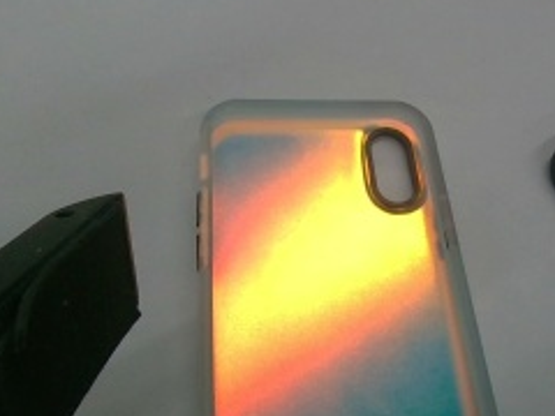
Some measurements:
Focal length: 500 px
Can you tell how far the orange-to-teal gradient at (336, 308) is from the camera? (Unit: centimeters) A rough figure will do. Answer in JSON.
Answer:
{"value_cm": 14}
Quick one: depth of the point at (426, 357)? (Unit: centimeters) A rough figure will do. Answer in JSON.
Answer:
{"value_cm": 14}
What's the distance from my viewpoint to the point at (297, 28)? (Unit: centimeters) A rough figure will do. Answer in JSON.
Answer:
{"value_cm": 19}
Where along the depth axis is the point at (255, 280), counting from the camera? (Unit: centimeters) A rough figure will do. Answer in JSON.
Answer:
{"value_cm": 14}
